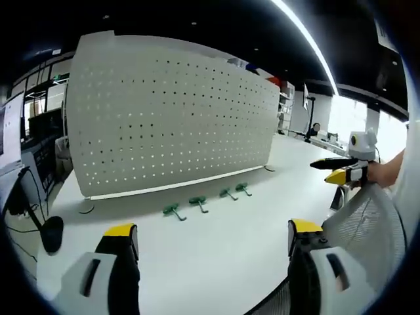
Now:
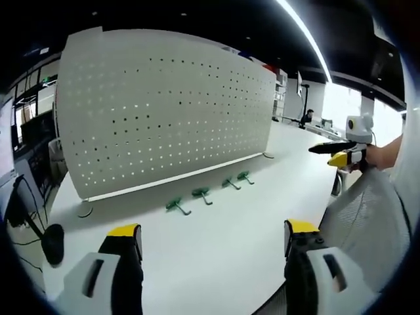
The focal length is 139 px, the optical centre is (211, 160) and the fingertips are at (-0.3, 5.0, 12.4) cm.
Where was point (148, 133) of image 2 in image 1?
[151, 141]
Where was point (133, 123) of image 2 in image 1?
[138, 130]
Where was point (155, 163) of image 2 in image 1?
[157, 169]
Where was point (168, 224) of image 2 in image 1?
[165, 229]
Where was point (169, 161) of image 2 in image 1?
[170, 169]
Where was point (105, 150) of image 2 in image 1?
[110, 153]
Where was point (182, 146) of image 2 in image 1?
[183, 155]
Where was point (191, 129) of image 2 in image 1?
[193, 140]
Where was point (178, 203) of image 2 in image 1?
[175, 209]
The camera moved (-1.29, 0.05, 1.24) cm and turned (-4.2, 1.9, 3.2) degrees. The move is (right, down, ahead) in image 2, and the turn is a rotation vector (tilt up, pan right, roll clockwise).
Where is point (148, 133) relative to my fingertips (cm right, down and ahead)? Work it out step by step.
Match in image 1: (151, 141)
Lens distortion: small
With the camera's turn undone = (151, 141) rotated by (4.2, -1.9, -3.2) degrees = (143, 134)
Parallax in x = 143 − 148 = -5 px, too small to triangulate
Depth ≈ 28.6 cm
Right of the camera ≈ -14.2 cm
Down from the camera ≈ -6.0 cm
From the fingertips = (right, down, depth) − fingertips = (-14.2, -6.0, 28.6) − (-0.3, 5.0, 12.4) = (-13.9, -11.0, 16.2) cm
Is that point where the fingertips would close? no
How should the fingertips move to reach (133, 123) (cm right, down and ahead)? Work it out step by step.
Match in image 1: (138, 130)
Lens distortion: too large to triangulate
Depth ≈ 25.6 cm
Right of the camera ≈ -16.7 cm
Down from the camera ≈ -7.9 cm
From the fingertips = (right, down, depth) − fingertips = (-16.7, -7.9, 25.6) − (-0.3, 5.0, 12.4) = (-16.4, -12.9, 13.2) cm
Is that point where the fingertips would close? no
